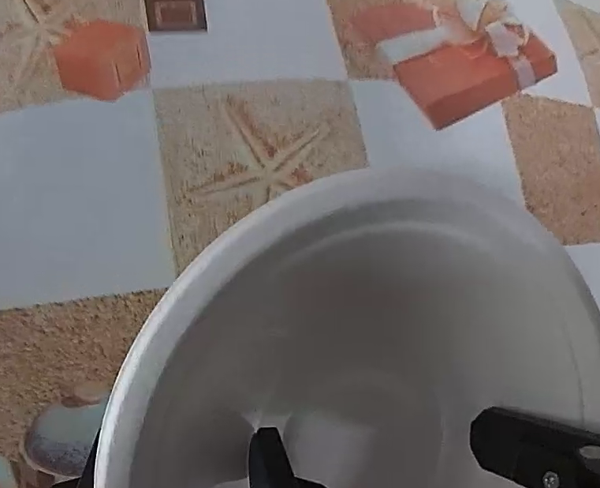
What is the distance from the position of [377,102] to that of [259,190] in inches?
2.15

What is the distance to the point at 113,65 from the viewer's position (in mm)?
142

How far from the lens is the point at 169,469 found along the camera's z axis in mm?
92

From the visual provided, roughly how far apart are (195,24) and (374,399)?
13.2cm

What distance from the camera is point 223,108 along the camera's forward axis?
0.149 m

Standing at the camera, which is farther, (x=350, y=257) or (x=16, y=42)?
(x=16, y=42)

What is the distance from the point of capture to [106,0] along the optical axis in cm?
14.5

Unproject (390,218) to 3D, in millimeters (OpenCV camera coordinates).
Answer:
(20, -6, 106)

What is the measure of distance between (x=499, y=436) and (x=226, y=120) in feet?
0.406

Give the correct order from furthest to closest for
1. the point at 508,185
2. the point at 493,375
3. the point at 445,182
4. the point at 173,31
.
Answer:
1. the point at 508,185
2. the point at 173,31
3. the point at 493,375
4. the point at 445,182

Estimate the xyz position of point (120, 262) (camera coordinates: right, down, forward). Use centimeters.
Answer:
(-5.1, 0.5, 13.3)

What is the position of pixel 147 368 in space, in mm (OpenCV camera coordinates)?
(-27, 22, 81)

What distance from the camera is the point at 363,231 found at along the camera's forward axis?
0.107 meters

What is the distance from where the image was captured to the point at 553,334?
0.380 feet

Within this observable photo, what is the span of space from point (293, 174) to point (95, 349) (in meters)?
0.080

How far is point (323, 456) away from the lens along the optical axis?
131 millimetres

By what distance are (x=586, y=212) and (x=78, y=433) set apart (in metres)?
0.214

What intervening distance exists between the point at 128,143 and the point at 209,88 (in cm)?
3.2

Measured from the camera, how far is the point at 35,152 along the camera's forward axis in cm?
13.1

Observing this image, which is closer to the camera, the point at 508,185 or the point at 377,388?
the point at 377,388

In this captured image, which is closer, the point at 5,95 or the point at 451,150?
the point at 5,95

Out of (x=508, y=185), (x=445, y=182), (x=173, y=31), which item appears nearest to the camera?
(x=445, y=182)

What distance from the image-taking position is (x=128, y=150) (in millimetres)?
139
